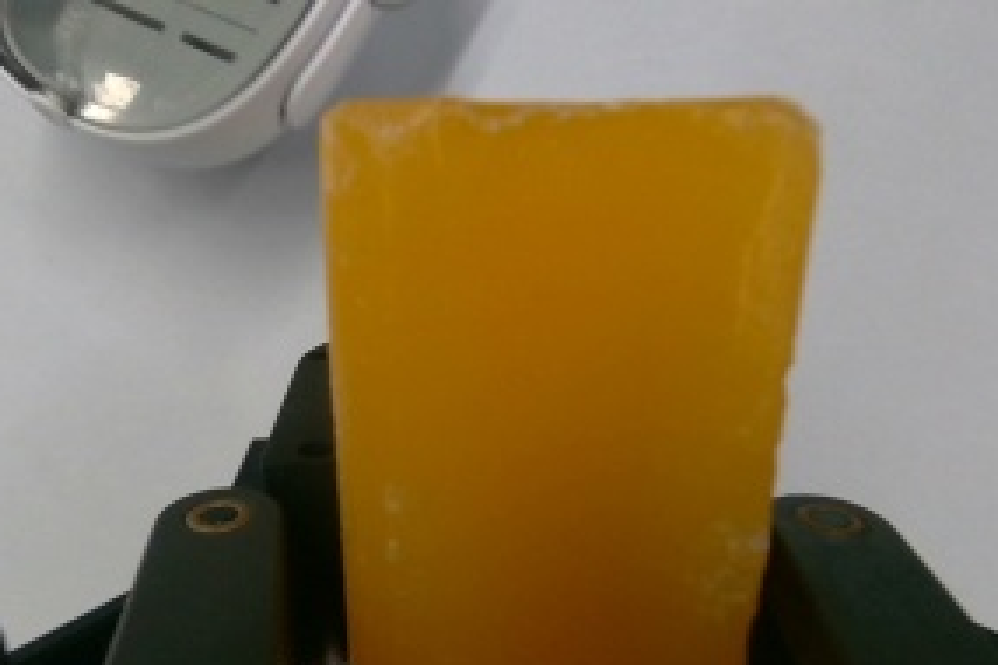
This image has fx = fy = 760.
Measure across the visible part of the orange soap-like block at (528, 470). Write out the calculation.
Physical size ≈ 3.9 cm
Edge pixels: (340, 472), (771, 468)
Apparent size = √((771 − 340)² + (472 − 468)²) = 431 px
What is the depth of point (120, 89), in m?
0.171
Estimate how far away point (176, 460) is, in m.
0.207
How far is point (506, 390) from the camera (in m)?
0.066
